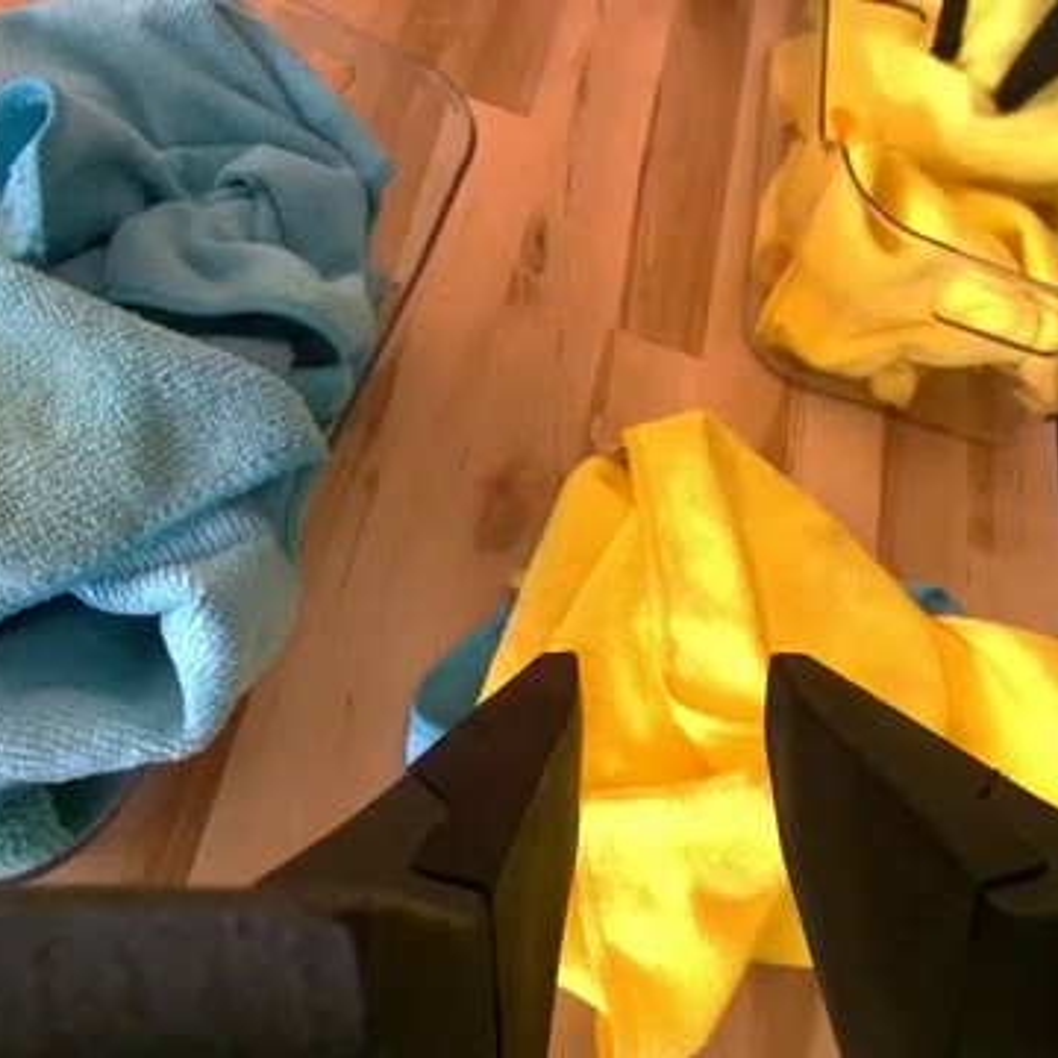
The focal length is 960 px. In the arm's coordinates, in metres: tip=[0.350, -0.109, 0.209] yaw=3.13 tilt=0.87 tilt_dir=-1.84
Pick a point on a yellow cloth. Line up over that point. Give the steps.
Yellow cloth: at (697, 571)
Spot straight below the gripper: (435, 912)
Gap right in the image ≈ 0.076 m
Gap up in the image ≈ 0.107 m
Image right, in the arm's axes = (cos(yaw), sin(yaw)) = (cos(3.13), sin(3.13)) = (-1.000, 0.012)
Image up, in the arm's axes = (-sin(yaw), cos(yaw)) = (-0.012, -1.000)
Move = gap right × image right + gap up × image up = 0.076 × (-1.000, 0.012) + 0.107 × (-0.012, -1.000) = (-0.077, -0.106) m
New position = tip + move = (0.350, -0.109) + (-0.077, -0.106) = (0.273, -0.215) m
Distance to move = √((-0.077)² + (-0.106)²) = 0.131 m
Lined up before moving (within 0.02 m)? 0.131 ≥ 0.02, so no
